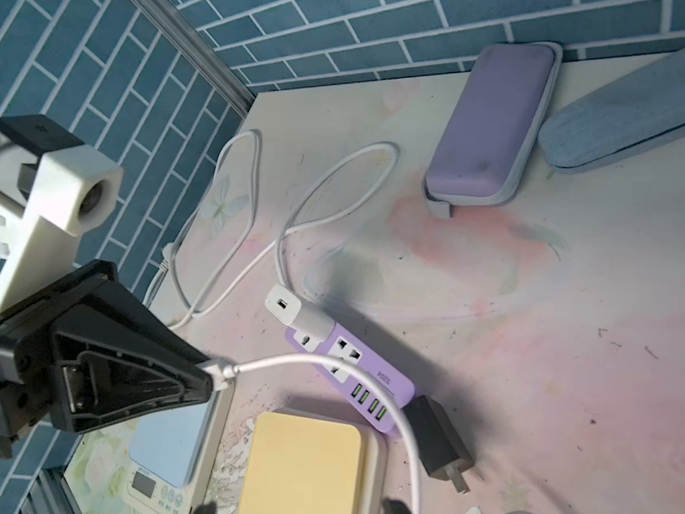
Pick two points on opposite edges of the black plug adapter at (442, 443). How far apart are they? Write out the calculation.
Physical size ~ 3.3 cm
Edge pixels: (420, 457), (458, 434)
Size in pixels = sqrt((458 - 420)**2 + (457 - 434)**2) = 44 px
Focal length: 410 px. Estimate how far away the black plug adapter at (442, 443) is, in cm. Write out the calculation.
Distance = focal length * physical size / size in pixels = 410 * 3.3 / 44 = 30.8 cm
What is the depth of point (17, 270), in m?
0.18
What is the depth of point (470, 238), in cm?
39.9
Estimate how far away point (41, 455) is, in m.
0.70
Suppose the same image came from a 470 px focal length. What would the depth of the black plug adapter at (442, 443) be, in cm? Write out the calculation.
Distance = focal length * physical size / size in pixels = 470 * 3.3 / 44 = 35.2 cm
